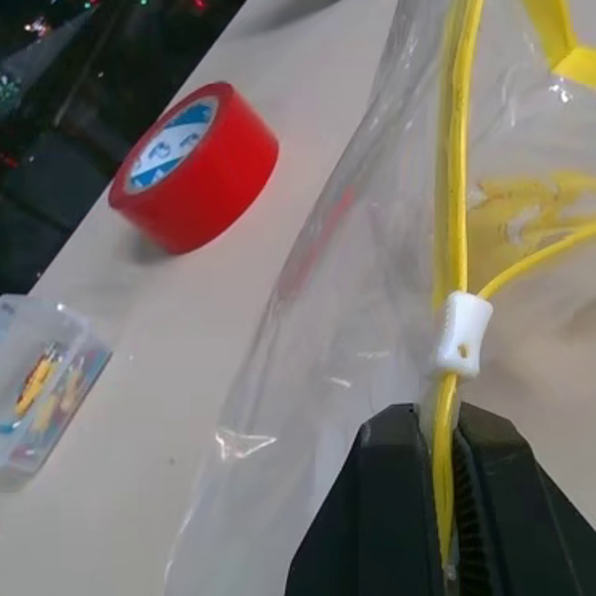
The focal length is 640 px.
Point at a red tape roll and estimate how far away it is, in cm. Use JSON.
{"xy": [197, 169], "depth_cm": 37.0}
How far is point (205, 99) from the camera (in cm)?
41.2
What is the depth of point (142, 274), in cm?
42.8
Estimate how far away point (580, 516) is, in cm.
7.0
